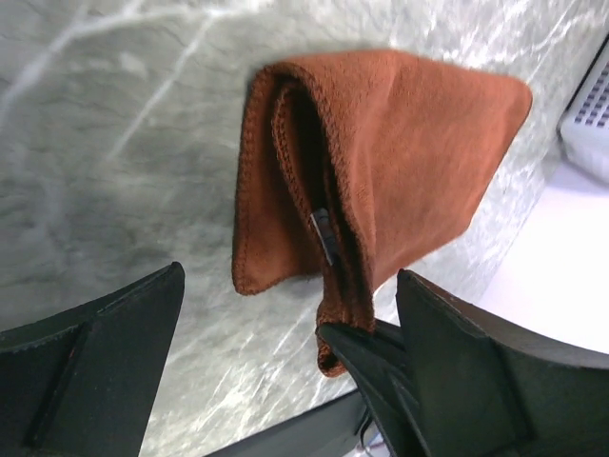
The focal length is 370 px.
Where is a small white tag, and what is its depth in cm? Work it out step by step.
Pixel: (320, 216)
Endpoints: (317, 209), (335, 255)
Size in the image = sqrt((335 - 317)^2 + (255 - 209)^2) = 49 px
True size: about 2.2 cm
Distance = focal length * true size / size in the image = 370 * 2.2 / 49 = 16.6 cm
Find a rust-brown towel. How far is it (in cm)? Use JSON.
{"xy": [383, 143], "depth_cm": 20.3}
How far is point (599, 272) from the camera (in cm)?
63.5
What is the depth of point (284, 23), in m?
0.144
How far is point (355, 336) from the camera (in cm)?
16.8
